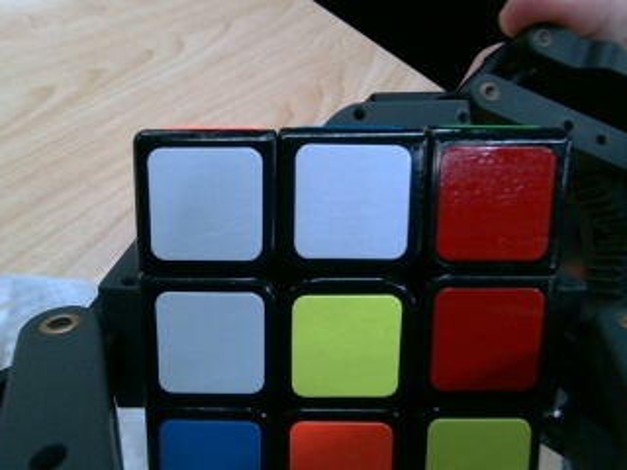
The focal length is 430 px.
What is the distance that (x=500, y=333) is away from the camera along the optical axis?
0.230ft

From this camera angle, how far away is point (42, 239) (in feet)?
0.597

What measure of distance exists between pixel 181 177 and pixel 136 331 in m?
0.030

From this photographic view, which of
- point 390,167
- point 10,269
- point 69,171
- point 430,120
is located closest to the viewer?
point 390,167

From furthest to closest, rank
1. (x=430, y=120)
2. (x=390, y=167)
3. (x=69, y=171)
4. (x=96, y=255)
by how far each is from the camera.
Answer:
(x=69, y=171) > (x=96, y=255) > (x=430, y=120) > (x=390, y=167)

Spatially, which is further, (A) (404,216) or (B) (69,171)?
(B) (69,171)

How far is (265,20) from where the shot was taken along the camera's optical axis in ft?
1.309

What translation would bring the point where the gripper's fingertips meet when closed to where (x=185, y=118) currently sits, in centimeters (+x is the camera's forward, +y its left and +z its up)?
(15.9, 8.3, 7.8)

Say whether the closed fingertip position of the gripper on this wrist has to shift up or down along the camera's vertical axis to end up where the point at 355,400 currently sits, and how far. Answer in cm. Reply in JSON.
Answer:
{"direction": "down", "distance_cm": 2.6}

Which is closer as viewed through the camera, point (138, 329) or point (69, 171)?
point (138, 329)

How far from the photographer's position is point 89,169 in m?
0.216

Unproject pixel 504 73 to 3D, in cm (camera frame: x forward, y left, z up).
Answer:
(12.5, -5.3, 4.5)

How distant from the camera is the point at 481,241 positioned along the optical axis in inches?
2.66

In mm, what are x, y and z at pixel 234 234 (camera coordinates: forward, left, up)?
(66, 13, 0)

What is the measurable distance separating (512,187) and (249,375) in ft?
0.166

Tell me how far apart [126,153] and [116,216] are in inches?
1.81

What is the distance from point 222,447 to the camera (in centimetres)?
7.2

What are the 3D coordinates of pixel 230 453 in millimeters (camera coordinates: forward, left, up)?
(72, 15, -38)

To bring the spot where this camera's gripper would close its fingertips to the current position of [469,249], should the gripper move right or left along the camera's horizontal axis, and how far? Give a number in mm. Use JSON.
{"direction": "right", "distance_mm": 24}

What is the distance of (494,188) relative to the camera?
2.60 inches

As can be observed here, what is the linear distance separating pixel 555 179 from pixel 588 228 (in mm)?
85

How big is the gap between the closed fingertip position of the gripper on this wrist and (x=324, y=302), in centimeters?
4.4

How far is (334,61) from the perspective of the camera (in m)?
0.404

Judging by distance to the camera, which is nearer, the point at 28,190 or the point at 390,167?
the point at 390,167

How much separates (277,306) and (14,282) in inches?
6.06

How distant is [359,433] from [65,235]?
172 mm

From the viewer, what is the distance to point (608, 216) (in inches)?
5.11
